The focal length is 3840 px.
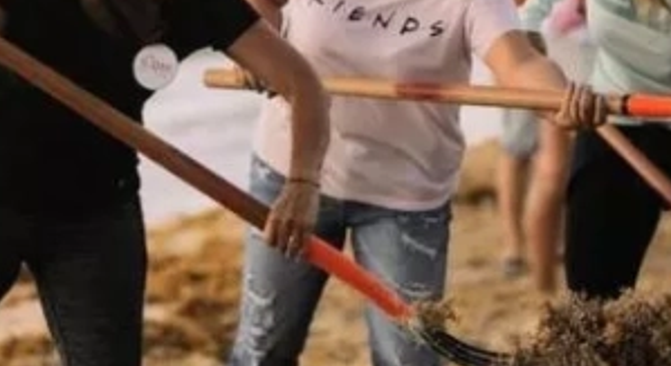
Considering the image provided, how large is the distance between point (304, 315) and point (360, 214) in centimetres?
34

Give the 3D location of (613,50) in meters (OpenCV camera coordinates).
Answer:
(0.66, -0.32, 9.15)

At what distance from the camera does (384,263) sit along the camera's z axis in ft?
27.7

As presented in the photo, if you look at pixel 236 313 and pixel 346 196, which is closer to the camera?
pixel 346 196

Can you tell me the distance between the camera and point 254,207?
7.71m

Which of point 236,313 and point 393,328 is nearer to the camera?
point 393,328

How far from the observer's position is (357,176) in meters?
8.41

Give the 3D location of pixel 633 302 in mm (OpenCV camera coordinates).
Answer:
(631, 252, 8116)

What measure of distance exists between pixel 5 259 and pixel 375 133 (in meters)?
1.24

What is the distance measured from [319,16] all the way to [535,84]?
0.52m

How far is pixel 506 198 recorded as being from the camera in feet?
51.7

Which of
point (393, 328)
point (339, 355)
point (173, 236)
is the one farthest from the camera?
point (173, 236)

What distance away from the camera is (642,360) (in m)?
8.05

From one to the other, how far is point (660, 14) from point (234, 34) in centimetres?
175

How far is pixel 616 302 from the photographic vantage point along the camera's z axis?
321 inches

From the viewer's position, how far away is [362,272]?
312 inches

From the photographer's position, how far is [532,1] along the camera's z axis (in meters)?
9.32

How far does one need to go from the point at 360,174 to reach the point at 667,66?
96 cm

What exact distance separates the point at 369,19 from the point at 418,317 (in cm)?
68

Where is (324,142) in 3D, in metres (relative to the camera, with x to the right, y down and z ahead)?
(-0.02, -0.08, 7.65)

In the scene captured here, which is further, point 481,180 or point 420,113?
point 481,180

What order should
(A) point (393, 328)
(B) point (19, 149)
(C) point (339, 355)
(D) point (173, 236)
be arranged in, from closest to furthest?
(B) point (19, 149)
(A) point (393, 328)
(C) point (339, 355)
(D) point (173, 236)

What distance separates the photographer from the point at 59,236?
7.40m
